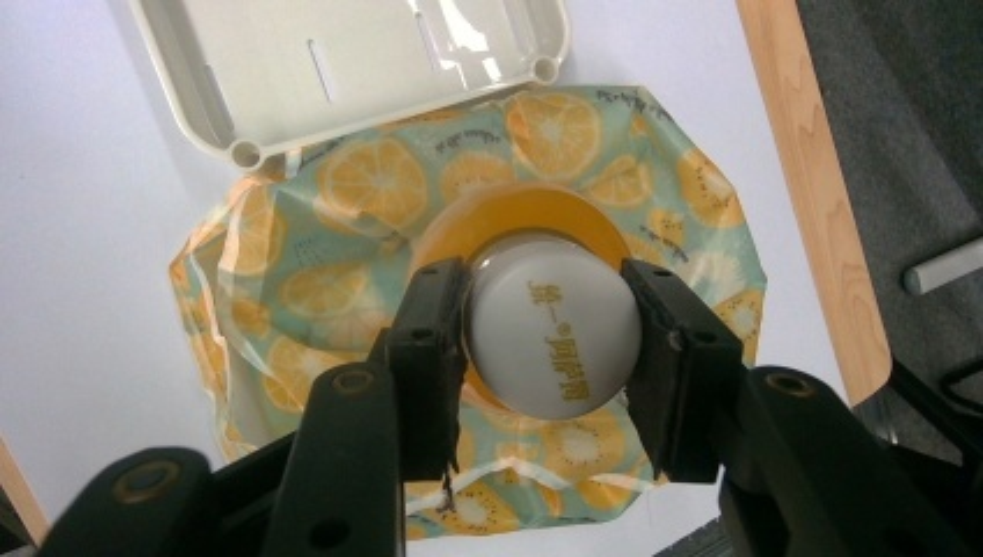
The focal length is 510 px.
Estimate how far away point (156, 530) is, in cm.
5.0
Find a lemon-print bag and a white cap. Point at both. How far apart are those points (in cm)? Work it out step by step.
Lemon-print bag: pixel (290, 265), depth ≈ 24.3 cm
White cap: pixel (555, 321), depth ≈ 9.0 cm
Gap in the image plane ≈ 10.9 cm
Depth gap = 24.3 − 9.0 = 15.3 cm
Distance = √(gap in the image plane² + depth gap²) = √(10.9² + 15.3²) = 18.8 cm
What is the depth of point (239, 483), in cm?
6.5
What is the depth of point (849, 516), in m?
0.050
